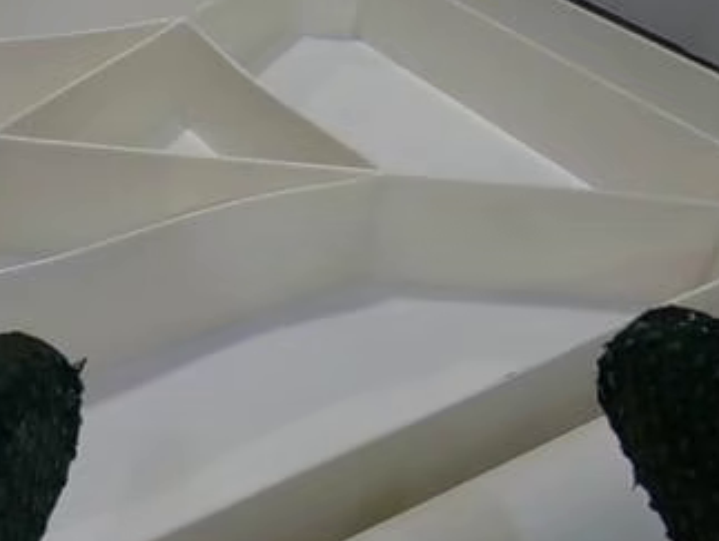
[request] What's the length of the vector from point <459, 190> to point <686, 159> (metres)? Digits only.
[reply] 0.103
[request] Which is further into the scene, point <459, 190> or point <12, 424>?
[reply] point <459, 190>
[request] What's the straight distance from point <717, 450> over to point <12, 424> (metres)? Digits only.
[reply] 0.063
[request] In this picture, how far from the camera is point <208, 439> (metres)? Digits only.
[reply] 0.182
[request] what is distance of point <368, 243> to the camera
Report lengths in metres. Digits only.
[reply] 0.225
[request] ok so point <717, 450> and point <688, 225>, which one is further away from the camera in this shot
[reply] point <688, 225>
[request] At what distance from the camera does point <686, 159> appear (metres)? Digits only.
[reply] 0.292
